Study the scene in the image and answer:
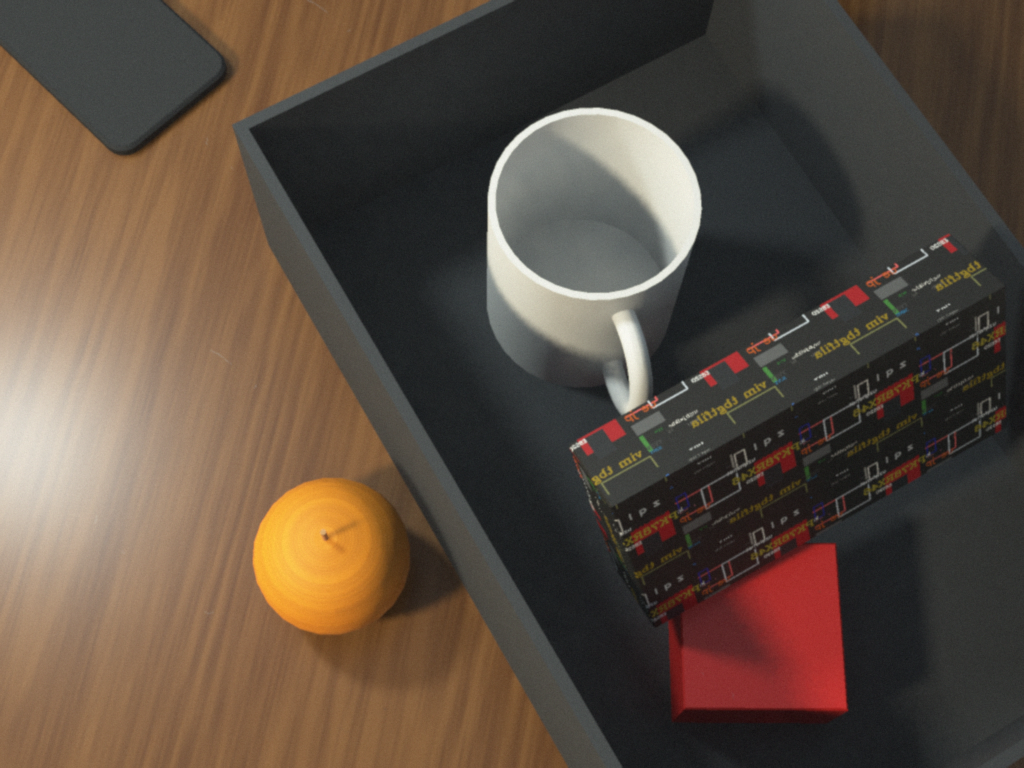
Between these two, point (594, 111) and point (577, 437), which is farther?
point (577, 437)

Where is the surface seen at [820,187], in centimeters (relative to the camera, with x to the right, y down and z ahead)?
(15.5, -9.9, 76.5)

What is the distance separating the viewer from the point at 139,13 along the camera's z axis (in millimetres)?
792

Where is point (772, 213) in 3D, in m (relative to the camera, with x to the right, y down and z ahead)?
(0.131, -0.086, 0.766)

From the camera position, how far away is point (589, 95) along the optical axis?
0.787 m

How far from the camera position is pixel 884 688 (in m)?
0.686

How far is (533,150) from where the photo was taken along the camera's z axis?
0.674 metres

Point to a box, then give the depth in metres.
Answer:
(764, 646), 0.648 metres

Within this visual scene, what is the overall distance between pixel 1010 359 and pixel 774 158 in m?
0.169

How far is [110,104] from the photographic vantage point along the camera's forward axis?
2.536 feet

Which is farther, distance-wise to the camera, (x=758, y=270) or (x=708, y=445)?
(x=758, y=270)

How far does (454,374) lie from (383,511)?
9.9cm

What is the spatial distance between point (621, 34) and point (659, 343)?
155mm

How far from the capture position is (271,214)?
675 millimetres

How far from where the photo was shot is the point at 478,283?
29.50 inches

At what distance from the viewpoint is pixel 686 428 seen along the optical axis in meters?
0.584

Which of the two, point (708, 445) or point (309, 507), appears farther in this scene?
point (309, 507)

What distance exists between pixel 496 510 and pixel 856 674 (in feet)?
0.590
